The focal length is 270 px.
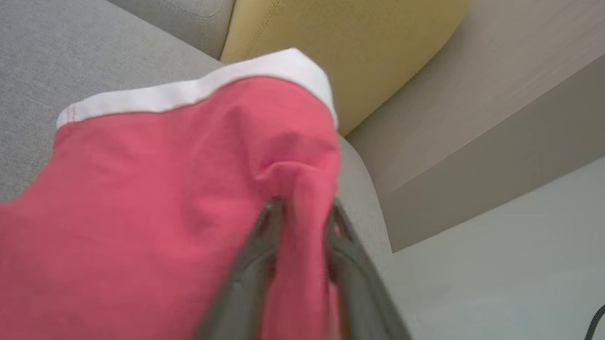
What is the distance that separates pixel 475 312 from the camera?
1.811 feet

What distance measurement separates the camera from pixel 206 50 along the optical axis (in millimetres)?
528

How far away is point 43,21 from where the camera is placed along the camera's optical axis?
23.7cm

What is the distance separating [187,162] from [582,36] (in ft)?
1.59

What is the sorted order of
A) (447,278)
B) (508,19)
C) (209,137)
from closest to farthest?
(209,137) → (508,19) → (447,278)

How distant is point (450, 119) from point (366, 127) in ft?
0.60

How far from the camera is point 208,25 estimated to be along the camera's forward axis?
522mm

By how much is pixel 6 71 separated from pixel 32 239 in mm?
170

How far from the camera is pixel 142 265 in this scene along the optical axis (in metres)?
0.10

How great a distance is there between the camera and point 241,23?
470 mm

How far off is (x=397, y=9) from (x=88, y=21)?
404 millimetres

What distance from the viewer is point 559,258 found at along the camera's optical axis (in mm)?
482

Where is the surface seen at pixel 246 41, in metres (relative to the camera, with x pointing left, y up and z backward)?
(0.095, 0.216, -0.467)

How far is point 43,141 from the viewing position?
0.18m

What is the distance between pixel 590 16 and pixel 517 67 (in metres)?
0.09

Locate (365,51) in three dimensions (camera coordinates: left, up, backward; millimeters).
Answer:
(-106, 200, -471)

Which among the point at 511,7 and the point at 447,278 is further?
the point at 447,278

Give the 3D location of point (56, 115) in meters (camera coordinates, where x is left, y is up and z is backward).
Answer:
(0.180, 0.040, -0.194)

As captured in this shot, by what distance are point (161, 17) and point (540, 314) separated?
2.776ft

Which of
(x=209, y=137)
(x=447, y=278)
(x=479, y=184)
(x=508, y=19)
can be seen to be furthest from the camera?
(x=447, y=278)

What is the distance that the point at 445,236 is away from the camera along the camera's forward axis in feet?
2.17

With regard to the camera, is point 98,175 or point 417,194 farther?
point 417,194

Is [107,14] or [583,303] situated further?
[583,303]
